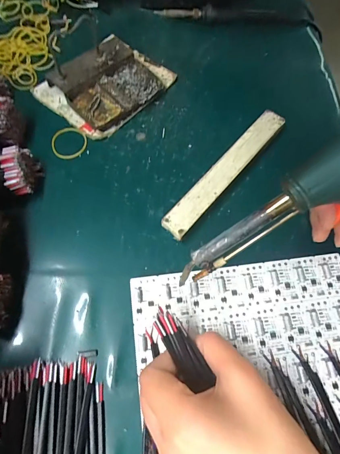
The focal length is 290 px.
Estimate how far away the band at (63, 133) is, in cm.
34.2
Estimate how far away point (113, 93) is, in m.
0.353
